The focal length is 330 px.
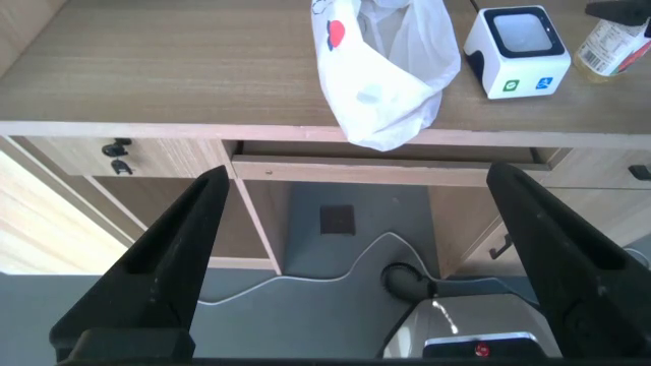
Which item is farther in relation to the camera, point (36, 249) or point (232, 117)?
point (36, 249)

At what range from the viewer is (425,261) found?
1.059 metres

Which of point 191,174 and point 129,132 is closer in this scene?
point 129,132

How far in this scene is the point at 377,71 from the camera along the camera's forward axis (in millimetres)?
330

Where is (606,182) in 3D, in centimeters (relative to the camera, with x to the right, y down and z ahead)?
(44.8, -1.9, 54.7)

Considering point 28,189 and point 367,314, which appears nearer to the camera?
point 28,189

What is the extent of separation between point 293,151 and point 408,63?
21.5 centimetres

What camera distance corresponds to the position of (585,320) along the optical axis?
0.266 feet

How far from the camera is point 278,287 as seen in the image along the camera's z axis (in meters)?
1.022

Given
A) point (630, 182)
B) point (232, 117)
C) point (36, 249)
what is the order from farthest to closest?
1. point (36, 249)
2. point (630, 182)
3. point (232, 117)

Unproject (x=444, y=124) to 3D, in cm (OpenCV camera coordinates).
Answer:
(14.7, -8.8, 43.0)

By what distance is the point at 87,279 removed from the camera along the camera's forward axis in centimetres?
106.1

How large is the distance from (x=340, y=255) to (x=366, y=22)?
2.314ft

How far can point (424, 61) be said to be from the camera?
467mm

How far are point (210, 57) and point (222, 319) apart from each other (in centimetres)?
75.1

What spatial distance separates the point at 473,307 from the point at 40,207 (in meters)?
0.909

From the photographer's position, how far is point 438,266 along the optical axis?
1.052 meters

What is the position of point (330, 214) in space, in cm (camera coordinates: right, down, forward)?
(0.5, 7.0, 114.0)

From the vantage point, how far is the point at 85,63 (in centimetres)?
49.2

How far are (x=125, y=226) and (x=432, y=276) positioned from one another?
84.4cm

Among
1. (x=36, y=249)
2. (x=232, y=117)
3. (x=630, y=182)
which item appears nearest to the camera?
(x=232, y=117)

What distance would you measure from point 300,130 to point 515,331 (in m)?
0.650

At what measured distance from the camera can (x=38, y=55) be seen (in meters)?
0.501
